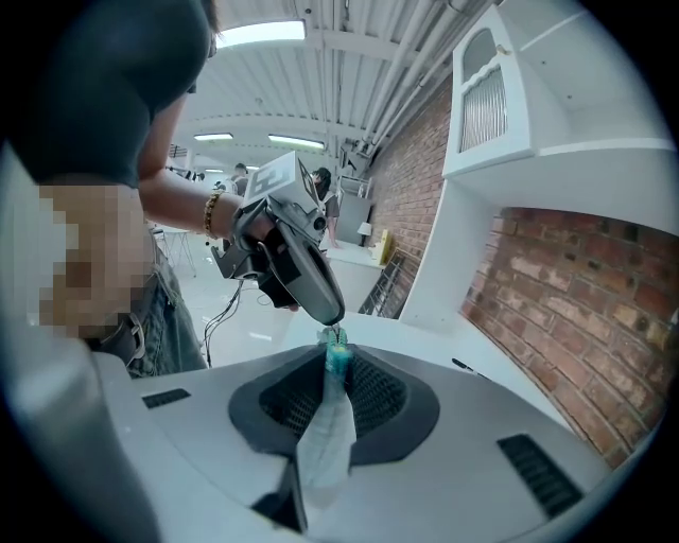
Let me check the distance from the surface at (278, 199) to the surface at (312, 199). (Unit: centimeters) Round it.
About 4 cm
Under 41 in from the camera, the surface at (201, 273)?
No
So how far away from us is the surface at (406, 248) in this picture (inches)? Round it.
About 48 in
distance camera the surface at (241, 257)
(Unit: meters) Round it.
About 0.17 m
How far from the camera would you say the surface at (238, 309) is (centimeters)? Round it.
About 151 cm
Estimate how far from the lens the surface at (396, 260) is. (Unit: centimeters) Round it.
About 121 cm
